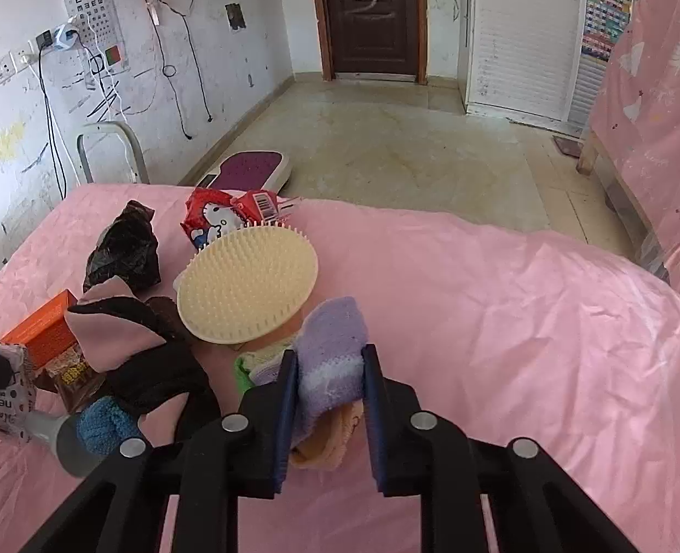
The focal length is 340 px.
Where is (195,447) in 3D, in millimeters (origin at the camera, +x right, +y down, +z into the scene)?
(-33, 40, 65)

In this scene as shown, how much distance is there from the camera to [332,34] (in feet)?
7.497

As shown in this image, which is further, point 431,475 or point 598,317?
point 598,317

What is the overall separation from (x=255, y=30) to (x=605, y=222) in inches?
96.84

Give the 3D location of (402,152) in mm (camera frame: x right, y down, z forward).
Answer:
(339, -661, 1696)

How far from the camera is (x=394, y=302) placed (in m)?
0.168

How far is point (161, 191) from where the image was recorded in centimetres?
25.3

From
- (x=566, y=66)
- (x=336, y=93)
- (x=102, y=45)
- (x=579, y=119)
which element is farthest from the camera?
(x=336, y=93)

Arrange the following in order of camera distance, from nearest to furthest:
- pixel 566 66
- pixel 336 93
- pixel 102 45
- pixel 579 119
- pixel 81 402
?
pixel 81 402, pixel 102 45, pixel 566 66, pixel 579 119, pixel 336 93

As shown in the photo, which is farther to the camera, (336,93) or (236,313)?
(336,93)

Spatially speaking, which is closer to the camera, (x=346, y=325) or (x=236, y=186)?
(x=346, y=325)

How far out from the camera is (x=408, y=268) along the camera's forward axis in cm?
18.1

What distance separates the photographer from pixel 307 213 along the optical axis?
0.220 metres

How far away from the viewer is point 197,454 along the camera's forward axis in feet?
0.207

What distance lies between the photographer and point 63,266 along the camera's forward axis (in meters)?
0.205

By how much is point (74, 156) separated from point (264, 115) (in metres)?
1.539

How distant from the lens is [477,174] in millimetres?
1540

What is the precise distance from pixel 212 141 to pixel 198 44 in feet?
1.901

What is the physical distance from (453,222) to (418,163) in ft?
5.084

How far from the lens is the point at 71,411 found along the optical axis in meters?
0.108

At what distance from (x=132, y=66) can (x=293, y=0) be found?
180.6 cm

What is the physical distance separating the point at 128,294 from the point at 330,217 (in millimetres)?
132

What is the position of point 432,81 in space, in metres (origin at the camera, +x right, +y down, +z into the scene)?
(0.794, -1.639, 2.429)
